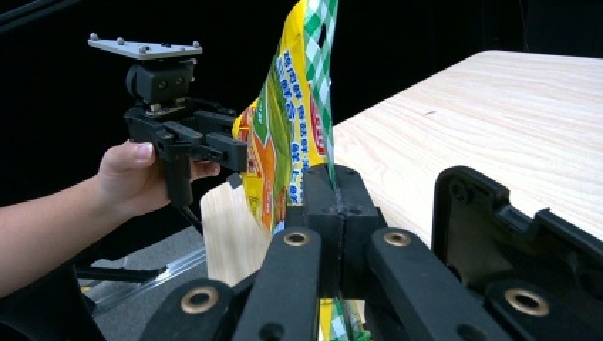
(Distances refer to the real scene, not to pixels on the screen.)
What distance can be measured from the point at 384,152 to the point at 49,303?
0.49 meters

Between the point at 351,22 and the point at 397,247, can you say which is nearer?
the point at 397,247

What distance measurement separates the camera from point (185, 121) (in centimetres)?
28.2

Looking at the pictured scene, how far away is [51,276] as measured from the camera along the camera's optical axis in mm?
391

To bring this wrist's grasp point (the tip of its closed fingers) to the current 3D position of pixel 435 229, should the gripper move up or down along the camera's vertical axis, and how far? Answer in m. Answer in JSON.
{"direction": "down", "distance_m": 0.021}

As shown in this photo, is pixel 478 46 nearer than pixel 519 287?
No

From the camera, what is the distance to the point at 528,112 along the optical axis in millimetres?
387

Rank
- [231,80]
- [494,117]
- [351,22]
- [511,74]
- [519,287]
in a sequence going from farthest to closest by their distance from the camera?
[351,22] > [231,80] > [511,74] > [494,117] > [519,287]

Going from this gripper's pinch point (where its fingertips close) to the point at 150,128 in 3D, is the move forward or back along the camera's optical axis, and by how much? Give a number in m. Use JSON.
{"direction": "forward", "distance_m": 0.143}

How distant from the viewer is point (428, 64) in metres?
1.42

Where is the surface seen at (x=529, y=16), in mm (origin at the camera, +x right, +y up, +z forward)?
(894, 602, 1200)

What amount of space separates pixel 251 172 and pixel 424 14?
4.544ft

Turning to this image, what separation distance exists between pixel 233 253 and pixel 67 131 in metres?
0.89

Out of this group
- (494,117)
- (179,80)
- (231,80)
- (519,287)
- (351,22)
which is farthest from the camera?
(351,22)

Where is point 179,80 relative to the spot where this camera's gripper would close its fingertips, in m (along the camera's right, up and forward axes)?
(-0.117, 0.087, 0.162)

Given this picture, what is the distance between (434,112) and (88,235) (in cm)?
48.5

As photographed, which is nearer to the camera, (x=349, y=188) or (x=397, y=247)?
(x=397, y=247)

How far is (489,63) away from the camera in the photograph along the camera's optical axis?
0.53 m

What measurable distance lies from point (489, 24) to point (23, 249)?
1539 millimetres

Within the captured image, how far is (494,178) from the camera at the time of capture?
1.052ft

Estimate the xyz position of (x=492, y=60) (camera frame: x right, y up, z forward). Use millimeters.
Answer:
(335, 192, 536)

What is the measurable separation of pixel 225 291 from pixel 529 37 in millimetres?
1606

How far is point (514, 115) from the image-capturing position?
1.284 feet

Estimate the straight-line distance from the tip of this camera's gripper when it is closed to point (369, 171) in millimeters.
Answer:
305

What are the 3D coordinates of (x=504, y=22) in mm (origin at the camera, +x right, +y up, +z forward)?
(815, 595, 1230)

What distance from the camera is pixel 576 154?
1.008ft

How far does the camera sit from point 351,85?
1.31m
